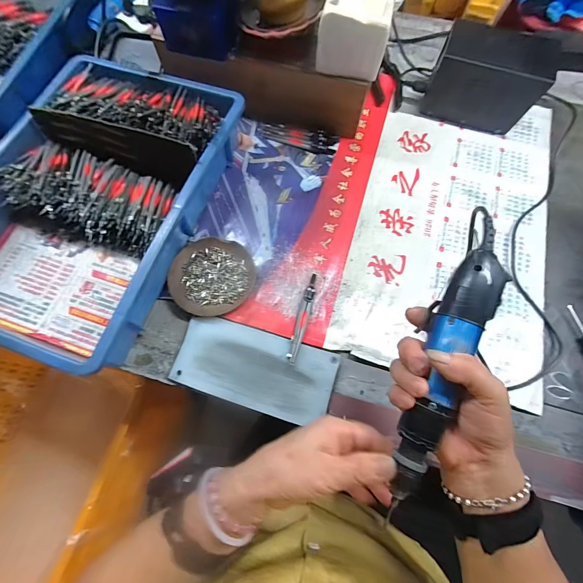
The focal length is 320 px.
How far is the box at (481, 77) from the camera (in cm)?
51.2
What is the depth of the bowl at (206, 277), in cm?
44.3
